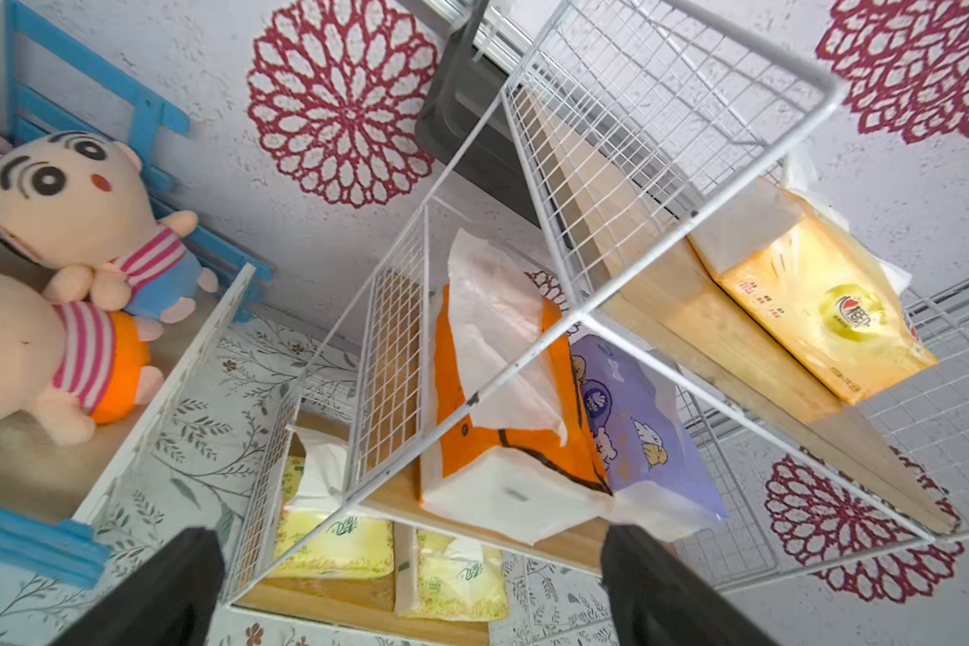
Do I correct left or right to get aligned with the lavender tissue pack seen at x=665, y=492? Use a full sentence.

The lavender tissue pack seen at x=665, y=492 is positioned to the gripper's right.

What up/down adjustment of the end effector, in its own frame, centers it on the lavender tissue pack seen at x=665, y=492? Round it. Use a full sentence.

For the arm to point straight at the lavender tissue pack seen at x=665, y=492, its up/down shift in the end effector's frame is 15 cm down.

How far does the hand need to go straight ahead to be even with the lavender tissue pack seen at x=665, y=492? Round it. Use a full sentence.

Along the gripper's pointing direction, the lavender tissue pack seen at x=665, y=492 lies ahead of the fingertips by 15 cm.

